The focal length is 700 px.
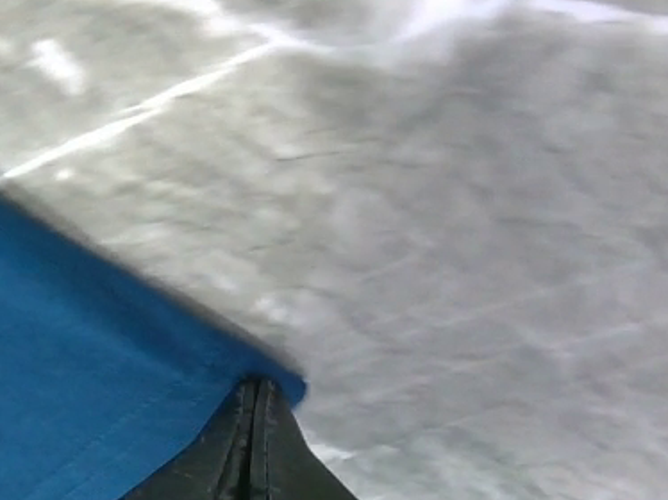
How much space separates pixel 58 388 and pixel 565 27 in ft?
0.385

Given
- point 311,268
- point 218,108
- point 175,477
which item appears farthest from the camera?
point 311,268

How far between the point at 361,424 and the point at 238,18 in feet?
0.315

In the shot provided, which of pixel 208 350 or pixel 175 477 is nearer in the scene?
pixel 175 477

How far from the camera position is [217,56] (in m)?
0.106

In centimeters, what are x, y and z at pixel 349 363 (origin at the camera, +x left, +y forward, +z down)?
(-0.3, 14.8, 2.4)

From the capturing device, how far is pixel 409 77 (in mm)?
111

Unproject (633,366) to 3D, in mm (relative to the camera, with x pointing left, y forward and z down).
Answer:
(-65, 156, 26)

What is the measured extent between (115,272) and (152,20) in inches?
1.88

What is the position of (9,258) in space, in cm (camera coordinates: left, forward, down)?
(5.9, 12.4, 0.1)

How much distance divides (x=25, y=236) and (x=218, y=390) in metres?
0.052

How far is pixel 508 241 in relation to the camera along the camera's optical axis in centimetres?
13.2

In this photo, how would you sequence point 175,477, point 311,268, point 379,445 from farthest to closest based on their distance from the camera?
point 379,445, point 311,268, point 175,477

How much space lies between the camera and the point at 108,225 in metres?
0.122

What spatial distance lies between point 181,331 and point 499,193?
66 millimetres

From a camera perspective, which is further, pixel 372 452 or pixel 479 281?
pixel 372 452

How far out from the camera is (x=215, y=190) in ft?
0.392

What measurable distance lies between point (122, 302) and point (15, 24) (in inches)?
2.12

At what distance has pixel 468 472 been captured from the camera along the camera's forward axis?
17.6 cm

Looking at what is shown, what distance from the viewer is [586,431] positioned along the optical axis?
0.556ft

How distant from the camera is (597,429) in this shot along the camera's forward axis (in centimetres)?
16.9

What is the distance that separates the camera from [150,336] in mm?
139

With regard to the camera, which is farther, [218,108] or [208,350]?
[208,350]
